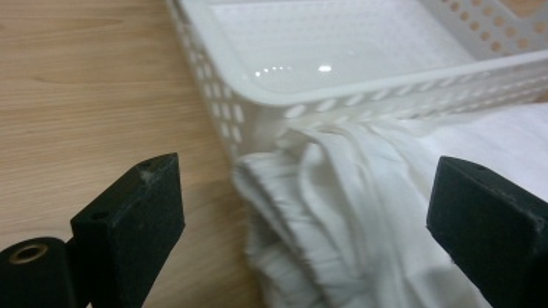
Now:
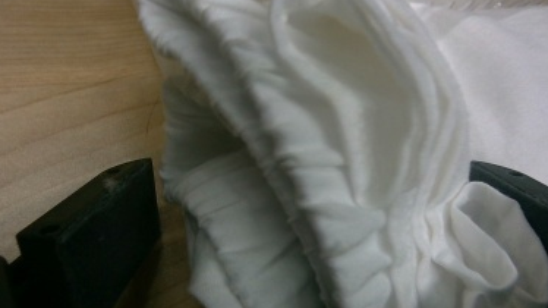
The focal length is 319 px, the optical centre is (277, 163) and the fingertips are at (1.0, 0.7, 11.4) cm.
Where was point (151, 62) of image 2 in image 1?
[218, 160]
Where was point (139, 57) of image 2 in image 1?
[207, 157]
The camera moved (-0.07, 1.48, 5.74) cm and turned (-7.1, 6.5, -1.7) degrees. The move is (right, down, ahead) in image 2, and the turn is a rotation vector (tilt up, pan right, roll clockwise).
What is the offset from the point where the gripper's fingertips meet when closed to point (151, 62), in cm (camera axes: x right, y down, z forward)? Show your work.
Same point in image 1: (218, 160)
Lens distortion: small
Without the rotation = (218, 160) rotated by (7.1, -6.5, 1.7) degrees = (180, 117)
Shift in y = 117 - 62 = 55 px
Pixels from centre = 117 - 163 = -46 px
Depth = (focal length * move down - pixels from centre * move ahead) / shift = (319 * 1.48 - (-46) * 5.74) / 55 = (472.12 - (-264.04)) / 55 = 736.16 / 55 = 13.4 cm
Right of the camera = (x - centre x) * depth / focal length = (151 - 277) * 13.4 / 319 = -5.3 cm
Down from the camera = (y - centre y) * depth / focal length = (62 - 163) * 13.4 / 319 = -4.2 cm
From the fingertips = (right, down, depth) - fingertips = (-5.3, -4.2, 13.4) - (1.0, 0.7, 11.4) = (-6.3, -4.9, 2.0) cm
Between the fingers? no
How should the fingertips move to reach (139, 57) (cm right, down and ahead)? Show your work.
Same point in image 1: (207, 157)
Lens distortion: small
Without the rotation = (207, 157) rotated by (7.1, -6.5, 1.7) degrees = (168, 114)
Shift in y = 114 - 57 = 57 px
Pixels from centre = 114 - 163 = -49 px
Depth = (focal length * move down - pixels from centre * move ahead) / shift = (319 * 1.48 - (-49) * 5.74) / 57 = (472.12 - (-281.26)) / 57 = 753.38 / 57 = 13.2 cm
Right of the camera = (x - centre x) * depth / focal length = (139 - 277) * 13.2 / 319 = -5.7 cm
Down from the camera = (y - centre y) * depth / focal length = (57 - 163) * 13.2 / 319 = -4.4 cm
From the fingertips = (right, down, depth) - fingertips = (-5.7, -4.4, 13.2) - (1.0, 0.7, 11.4) = (-6.7, -5.1, 1.8) cm
Between the fingers? no
